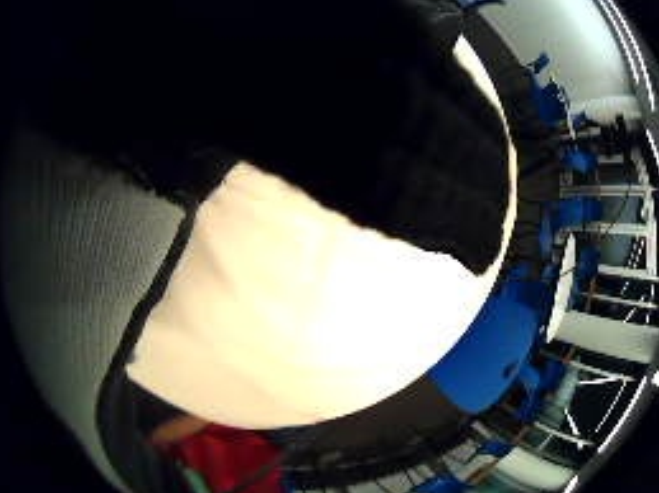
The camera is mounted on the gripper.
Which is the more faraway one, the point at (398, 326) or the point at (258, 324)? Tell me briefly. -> The point at (398, 326).
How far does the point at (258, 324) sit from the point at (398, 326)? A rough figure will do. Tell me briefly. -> That's roughly 231 mm.
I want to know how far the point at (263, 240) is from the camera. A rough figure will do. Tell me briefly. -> I'd estimate 222 mm.
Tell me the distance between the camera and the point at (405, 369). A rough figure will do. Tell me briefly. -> I'd estimate 334 mm.
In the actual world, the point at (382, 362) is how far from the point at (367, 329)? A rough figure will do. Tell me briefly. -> approx 90 mm
